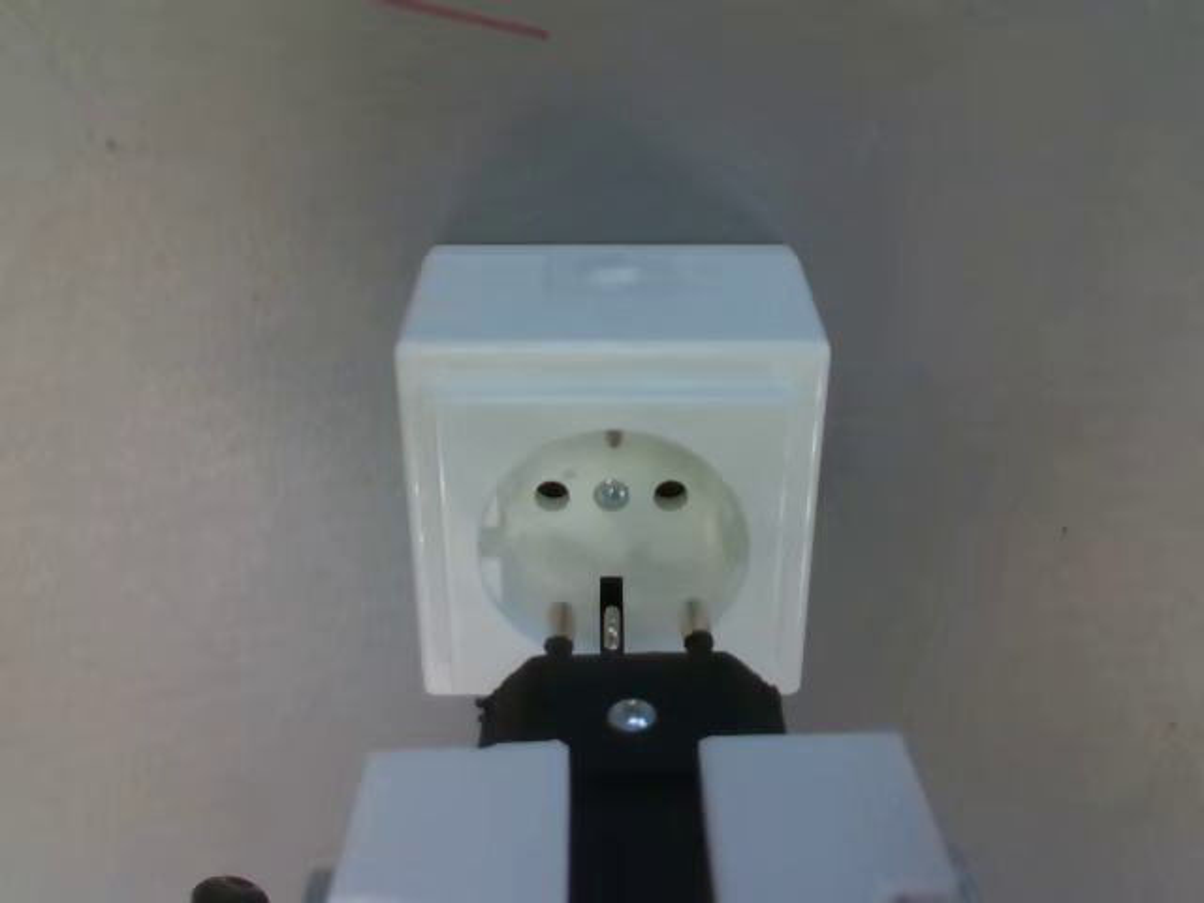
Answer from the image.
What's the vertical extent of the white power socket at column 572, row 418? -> It stands 5.1 centimeters high.
